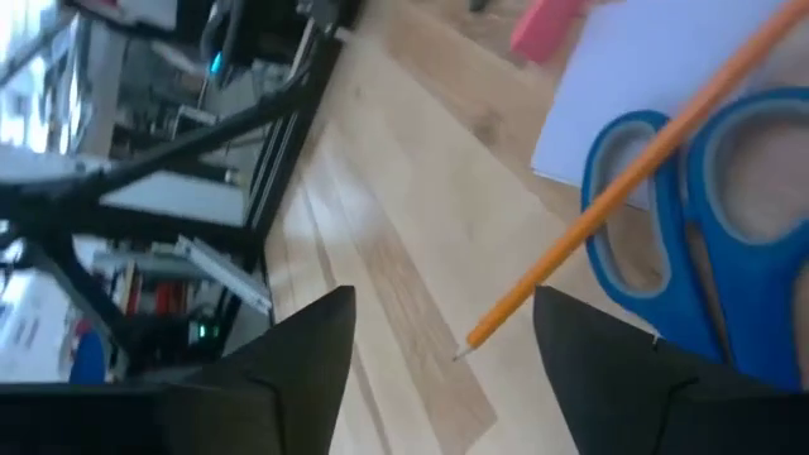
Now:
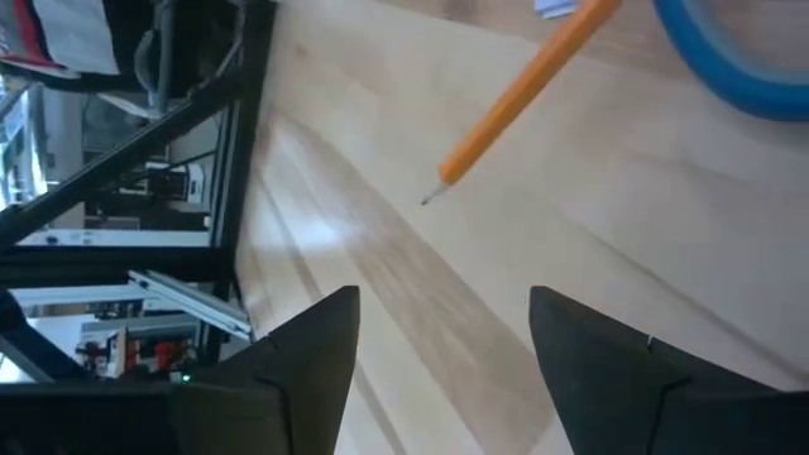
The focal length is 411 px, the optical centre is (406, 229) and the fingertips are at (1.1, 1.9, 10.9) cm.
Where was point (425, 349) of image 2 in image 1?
[409, 356]
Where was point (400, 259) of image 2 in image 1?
[393, 266]
